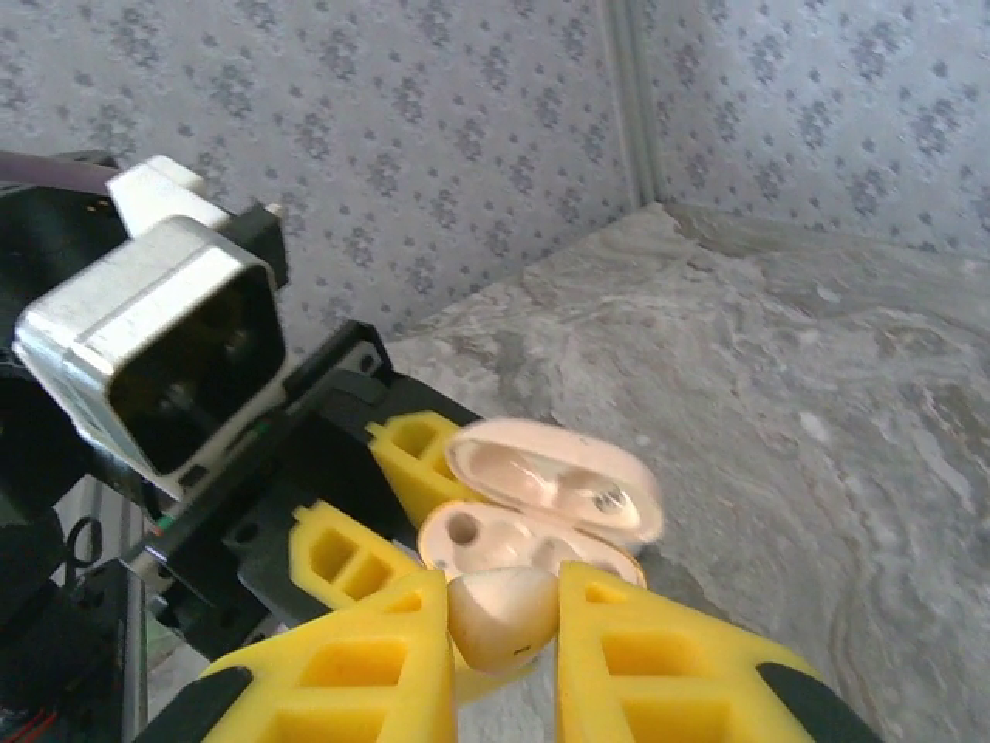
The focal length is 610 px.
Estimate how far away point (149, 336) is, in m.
0.10
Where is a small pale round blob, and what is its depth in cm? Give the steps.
Pixel: (503, 612)
Edges: (502, 569), (505, 671)
Size in pixels = √((505 - 502)² + (671 - 569)²) = 102 px
Actual size ≈ 1.4 cm
Depth = focal length · actual size / size in pixels = 610 · 1.4 / 102 = 8.4 cm
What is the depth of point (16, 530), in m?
0.35
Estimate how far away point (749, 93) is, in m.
0.67
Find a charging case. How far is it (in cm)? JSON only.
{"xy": [573, 499], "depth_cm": 13.3}
